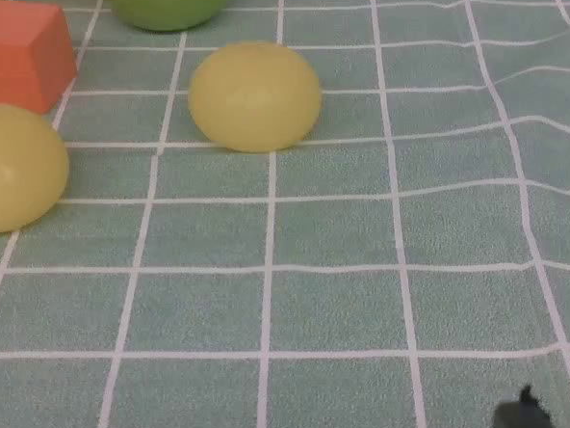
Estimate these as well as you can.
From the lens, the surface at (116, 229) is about thirty-one centimetres away.
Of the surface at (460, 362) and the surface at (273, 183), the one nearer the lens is the surface at (460, 362).
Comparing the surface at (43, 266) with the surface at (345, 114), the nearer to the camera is the surface at (43, 266).
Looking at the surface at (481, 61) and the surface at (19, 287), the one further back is the surface at (481, 61).
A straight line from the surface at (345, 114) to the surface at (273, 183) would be five centimetres long.
